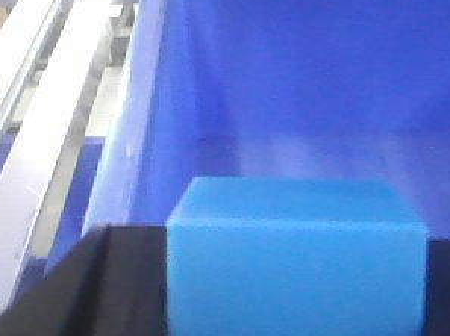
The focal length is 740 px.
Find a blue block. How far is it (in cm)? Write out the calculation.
Position in the image: (299, 276)
Edges: (168, 320), (421, 320)
Apparent span = 421 - 168 = 253 px
Actual span ≈ 3.3 cm
Distance = focal length * actual span / apparent span = 740 * 3.3 / 253 = 9.7 cm
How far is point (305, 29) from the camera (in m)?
0.59
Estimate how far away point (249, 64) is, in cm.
60.6
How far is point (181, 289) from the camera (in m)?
0.10
